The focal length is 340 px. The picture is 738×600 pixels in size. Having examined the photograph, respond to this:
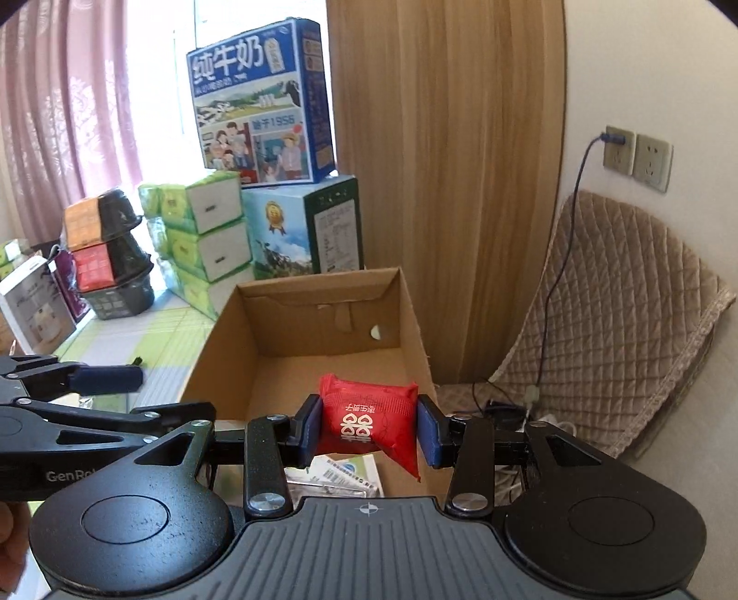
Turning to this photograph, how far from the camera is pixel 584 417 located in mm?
550

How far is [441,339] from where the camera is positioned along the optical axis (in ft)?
2.932

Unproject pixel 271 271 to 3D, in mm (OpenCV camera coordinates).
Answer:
(-175, -87, 607)

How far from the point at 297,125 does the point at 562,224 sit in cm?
53.5

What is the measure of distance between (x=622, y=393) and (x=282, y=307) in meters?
0.557

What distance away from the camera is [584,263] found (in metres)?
0.568

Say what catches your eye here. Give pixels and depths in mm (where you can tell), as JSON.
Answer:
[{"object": "open cardboard box", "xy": [411, 323]}, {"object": "red tissue packet", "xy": [369, 418], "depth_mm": 126}, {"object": "white printed packet", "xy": [343, 475], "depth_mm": 281}, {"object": "quilted cushion", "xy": [622, 304], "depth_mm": 470}]

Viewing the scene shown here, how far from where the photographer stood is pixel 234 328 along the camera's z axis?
40.0 cm

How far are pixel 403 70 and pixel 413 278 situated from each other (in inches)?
17.77

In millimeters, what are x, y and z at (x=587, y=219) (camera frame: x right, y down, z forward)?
(415, -189, 540)

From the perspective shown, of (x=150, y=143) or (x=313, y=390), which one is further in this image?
(x=150, y=143)

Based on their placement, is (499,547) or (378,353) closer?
(499,547)

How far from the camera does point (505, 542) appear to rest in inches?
1.82

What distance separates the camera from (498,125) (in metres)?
0.591

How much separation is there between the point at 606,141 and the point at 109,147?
182.9 cm

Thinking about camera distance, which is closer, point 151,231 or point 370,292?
point 370,292

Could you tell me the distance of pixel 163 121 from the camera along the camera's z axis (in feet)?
4.001

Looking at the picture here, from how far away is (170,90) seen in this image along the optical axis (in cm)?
118.3
